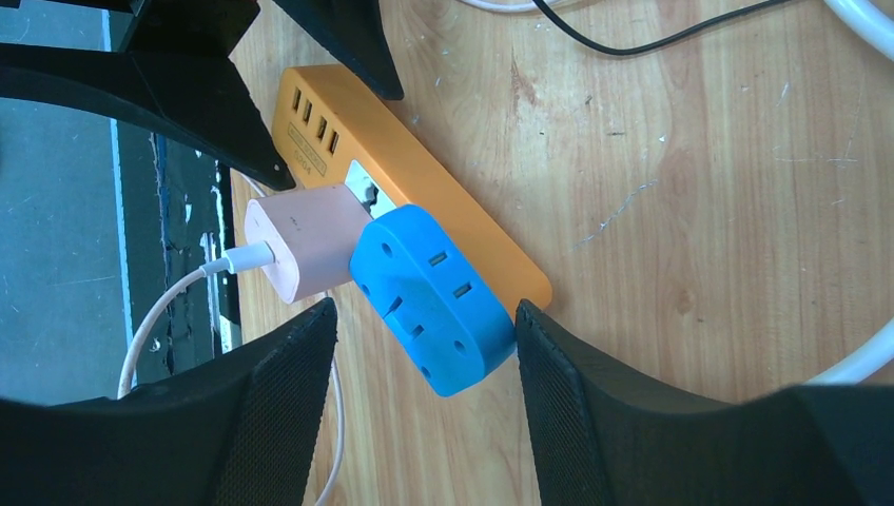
Holding the gripper in place, would the pink plug need a rightward shift to come in line with it? Yes or no?
Yes.
In image coordinates, must the pink plug move up or down to reach the blue plug adapter?
down
